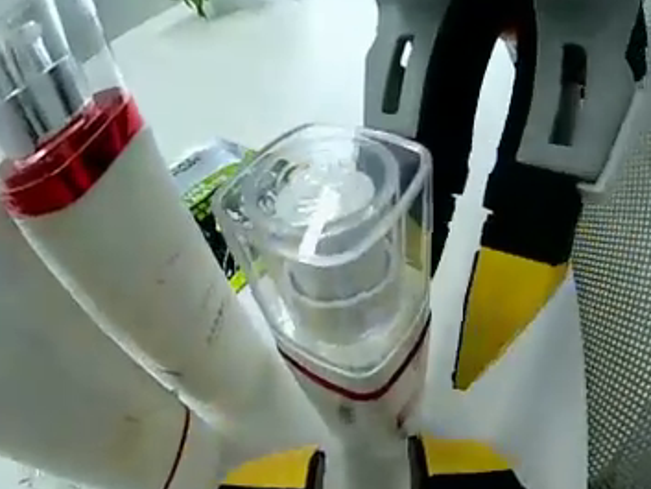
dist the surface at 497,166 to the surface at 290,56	44 cm
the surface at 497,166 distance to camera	9 cm
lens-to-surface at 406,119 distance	11 cm
